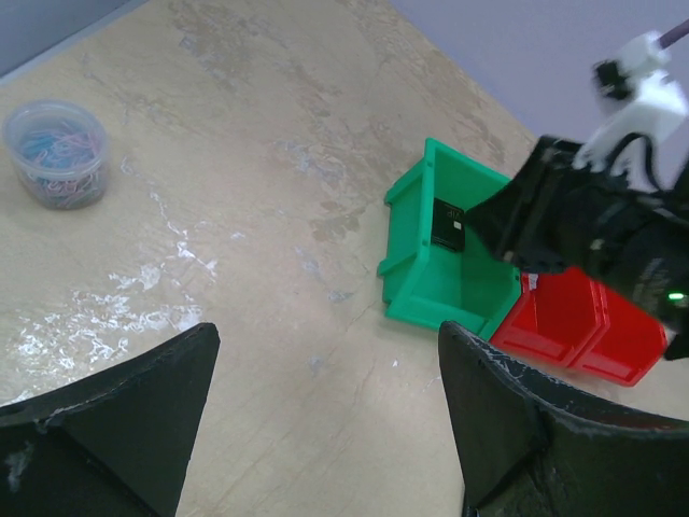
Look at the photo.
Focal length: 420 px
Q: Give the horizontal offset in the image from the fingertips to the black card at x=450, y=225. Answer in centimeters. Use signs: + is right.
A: +12.9
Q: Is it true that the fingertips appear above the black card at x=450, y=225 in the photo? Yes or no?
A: No.
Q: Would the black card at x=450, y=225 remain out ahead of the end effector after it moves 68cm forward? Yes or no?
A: No.
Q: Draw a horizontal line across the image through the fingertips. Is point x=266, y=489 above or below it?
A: Below.
